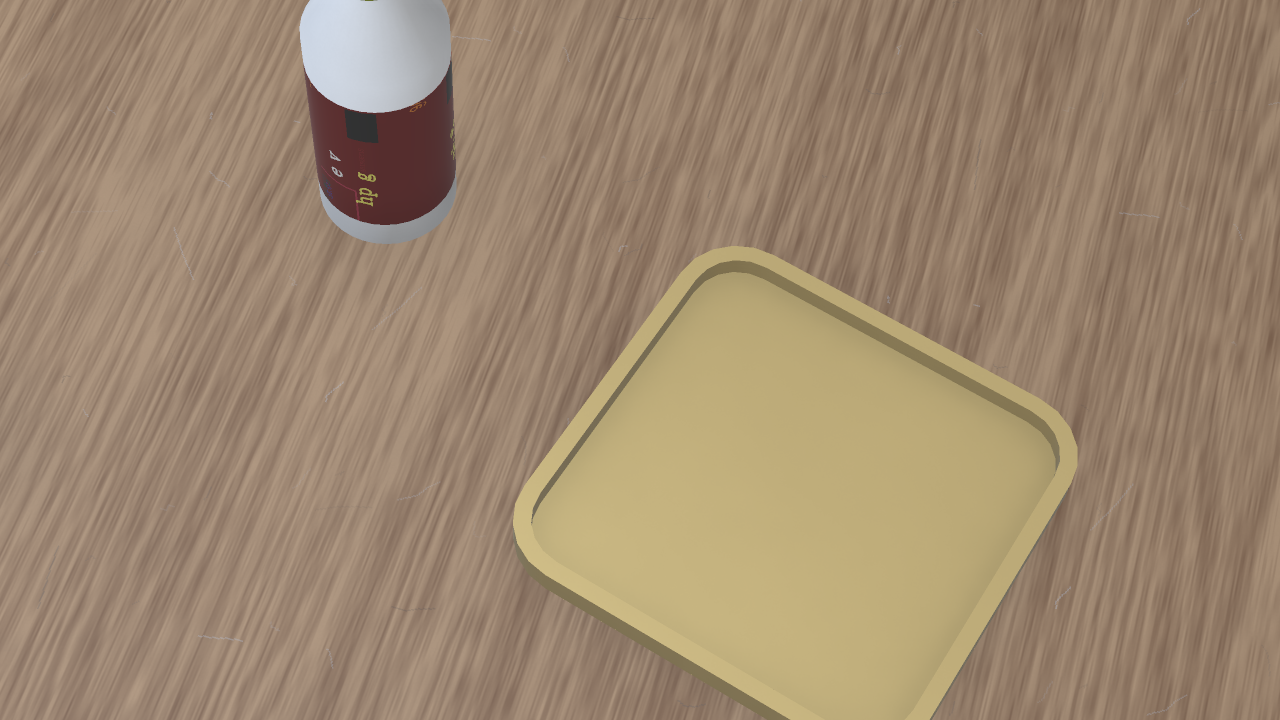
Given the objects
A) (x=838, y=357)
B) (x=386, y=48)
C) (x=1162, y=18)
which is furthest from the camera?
(x=1162, y=18)

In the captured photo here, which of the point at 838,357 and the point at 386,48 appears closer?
the point at 386,48

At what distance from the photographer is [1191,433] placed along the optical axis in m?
1.000

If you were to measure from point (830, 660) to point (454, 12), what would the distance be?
355 millimetres

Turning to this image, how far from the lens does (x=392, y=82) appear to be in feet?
3.062

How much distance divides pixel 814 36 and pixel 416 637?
0.344m

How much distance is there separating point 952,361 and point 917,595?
0.344 feet

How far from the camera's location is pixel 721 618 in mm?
945

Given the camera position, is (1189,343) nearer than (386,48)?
No

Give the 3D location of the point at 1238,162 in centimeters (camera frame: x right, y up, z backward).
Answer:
(26.7, 8.8, -107.1)

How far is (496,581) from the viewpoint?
37.50 inches

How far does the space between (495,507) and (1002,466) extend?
8.21 inches

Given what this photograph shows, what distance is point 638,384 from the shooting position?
99.7 cm

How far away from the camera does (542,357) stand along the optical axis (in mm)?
1005

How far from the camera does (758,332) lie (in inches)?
39.85

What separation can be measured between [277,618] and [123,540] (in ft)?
0.234

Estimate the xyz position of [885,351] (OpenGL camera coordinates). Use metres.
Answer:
(0.103, 0.004, -1.010)

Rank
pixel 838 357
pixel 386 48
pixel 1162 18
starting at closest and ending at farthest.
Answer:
pixel 386 48 → pixel 838 357 → pixel 1162 18

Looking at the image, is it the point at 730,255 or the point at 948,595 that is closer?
the point at 948,595

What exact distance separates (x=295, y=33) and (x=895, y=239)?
28.6 centimetres

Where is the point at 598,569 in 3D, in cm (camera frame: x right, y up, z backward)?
(-1.7, -8.3, -95.4)

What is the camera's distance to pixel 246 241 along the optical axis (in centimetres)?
102.7

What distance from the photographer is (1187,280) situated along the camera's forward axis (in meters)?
1.038
